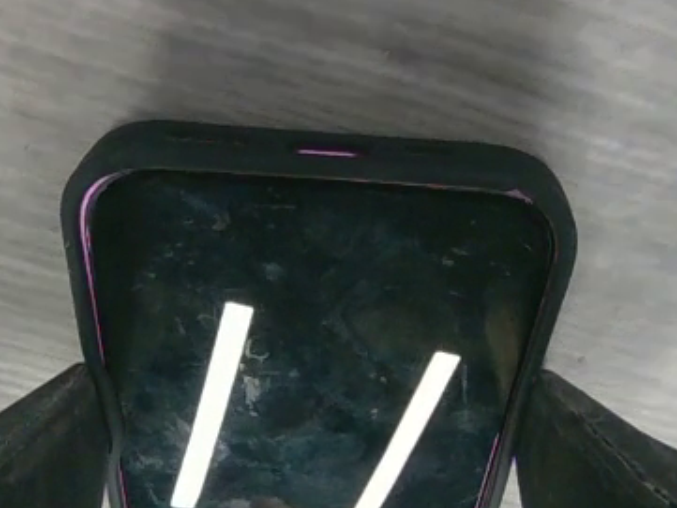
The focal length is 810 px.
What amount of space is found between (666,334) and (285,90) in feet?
0.260

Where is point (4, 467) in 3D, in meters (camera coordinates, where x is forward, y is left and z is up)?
(0.097, 0.041, -0.026)

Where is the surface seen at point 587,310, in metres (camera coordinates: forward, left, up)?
(0.140, -0.043, -0.010)

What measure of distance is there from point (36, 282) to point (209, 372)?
36 millimetres

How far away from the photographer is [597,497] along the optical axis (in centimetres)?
9.9

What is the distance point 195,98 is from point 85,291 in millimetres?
34

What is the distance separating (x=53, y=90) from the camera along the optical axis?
0.389 ft

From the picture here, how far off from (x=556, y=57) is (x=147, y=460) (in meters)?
0.095

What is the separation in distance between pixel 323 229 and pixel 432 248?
16mm

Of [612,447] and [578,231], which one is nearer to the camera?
[612,447]

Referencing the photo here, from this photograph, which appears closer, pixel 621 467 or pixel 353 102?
pixel 621 467

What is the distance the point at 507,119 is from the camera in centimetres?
11.9

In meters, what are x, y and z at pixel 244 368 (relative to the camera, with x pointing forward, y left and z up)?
(0.131, 0.015, -0.019)

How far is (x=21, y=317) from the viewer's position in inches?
5.71

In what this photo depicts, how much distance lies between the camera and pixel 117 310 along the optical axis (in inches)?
4.89

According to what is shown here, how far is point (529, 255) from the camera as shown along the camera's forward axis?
0.118 m

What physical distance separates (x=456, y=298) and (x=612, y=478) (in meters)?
0.037

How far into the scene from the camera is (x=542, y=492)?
0.407 ft

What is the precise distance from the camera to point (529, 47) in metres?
0.113

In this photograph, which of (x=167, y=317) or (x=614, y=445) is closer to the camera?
(x=614, y=445)

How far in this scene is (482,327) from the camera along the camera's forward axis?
0.125 m
